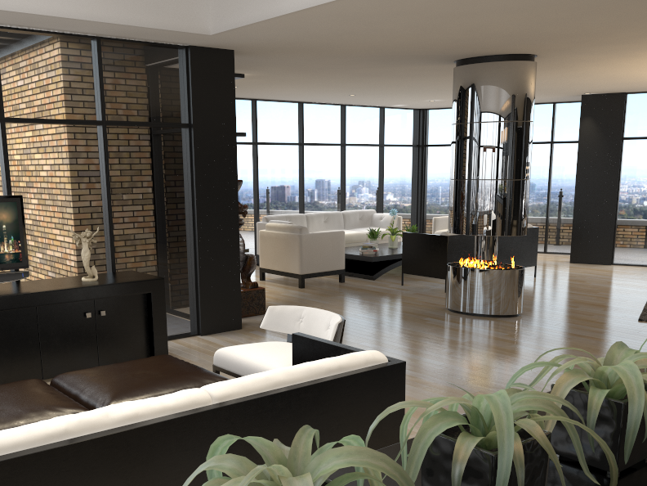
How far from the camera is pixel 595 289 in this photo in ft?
32.1

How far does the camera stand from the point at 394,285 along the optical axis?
10.2 meters

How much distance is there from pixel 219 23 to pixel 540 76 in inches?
196

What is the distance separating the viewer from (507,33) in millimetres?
6513

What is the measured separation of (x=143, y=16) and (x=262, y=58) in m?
1.96

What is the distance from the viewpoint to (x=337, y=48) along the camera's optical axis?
23.5ft

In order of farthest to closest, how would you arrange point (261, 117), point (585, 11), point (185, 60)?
1. point (261, 117)
2. point (185, 60)
3. point (585, 11)

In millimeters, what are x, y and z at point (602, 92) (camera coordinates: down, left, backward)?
(-2343, -4409, -11919)

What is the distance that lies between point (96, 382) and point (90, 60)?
11.2ft

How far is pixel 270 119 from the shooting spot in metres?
12.5

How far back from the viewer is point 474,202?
7942 mm

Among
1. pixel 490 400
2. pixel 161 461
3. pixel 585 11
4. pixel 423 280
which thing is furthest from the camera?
pixel 423 280

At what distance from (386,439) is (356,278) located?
7.56 meters

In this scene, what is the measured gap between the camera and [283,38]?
21.6 feet

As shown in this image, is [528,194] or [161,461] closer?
[161,461]

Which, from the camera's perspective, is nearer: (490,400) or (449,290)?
(490,400)

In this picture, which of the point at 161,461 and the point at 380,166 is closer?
the point at 161,461

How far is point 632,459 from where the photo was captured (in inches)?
53.0

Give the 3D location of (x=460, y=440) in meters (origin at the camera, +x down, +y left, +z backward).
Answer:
(0.30, -0.21, -1.08)

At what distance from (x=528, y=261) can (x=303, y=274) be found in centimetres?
335

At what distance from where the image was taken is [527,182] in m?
7.86

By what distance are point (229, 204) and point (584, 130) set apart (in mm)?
7304

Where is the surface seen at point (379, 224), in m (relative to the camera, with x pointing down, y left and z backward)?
(-0.33, -1.03, -13.44)
